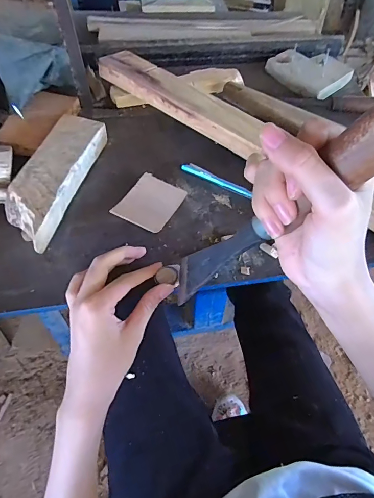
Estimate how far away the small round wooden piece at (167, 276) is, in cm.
36.0
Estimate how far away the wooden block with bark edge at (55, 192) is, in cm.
40.9
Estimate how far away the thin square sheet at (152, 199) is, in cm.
41.1
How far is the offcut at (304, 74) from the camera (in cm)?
59.8
